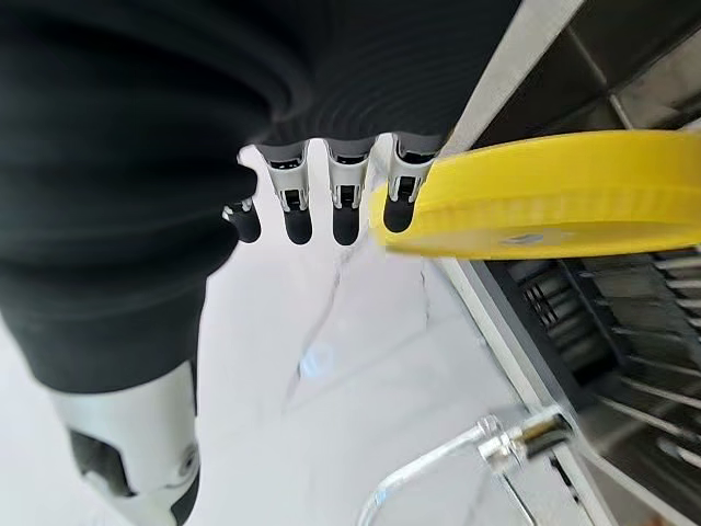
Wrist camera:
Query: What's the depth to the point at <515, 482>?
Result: 0.542 m.
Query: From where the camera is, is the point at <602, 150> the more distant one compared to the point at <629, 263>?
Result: Nope.
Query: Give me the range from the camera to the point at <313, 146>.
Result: 0.548 m.
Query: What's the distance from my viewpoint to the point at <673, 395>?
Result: 0.303 m.
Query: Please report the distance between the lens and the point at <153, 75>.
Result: 0.046 m.
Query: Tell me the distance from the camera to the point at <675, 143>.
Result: 0.130 m.
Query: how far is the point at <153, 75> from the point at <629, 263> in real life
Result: 0.366 m.
